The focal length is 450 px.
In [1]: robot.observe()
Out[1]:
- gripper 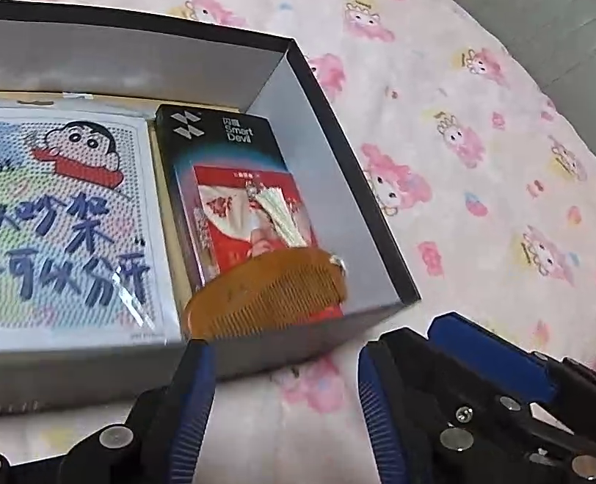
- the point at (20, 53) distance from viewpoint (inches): 9.9
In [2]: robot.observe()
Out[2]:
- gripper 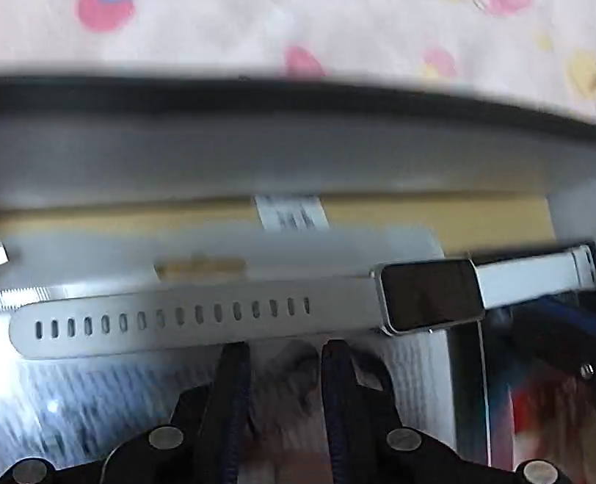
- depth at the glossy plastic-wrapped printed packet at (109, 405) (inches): 4.5
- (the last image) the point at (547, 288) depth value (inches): 6.6
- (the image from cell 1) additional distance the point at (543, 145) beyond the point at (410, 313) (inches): 7.8
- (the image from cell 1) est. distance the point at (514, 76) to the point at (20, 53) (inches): 26.3
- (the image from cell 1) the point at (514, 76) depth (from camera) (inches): 24.6
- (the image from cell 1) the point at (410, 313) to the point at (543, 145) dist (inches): 14.7
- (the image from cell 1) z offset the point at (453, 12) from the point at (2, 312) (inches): 17.6
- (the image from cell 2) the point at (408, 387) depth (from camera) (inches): 5.7
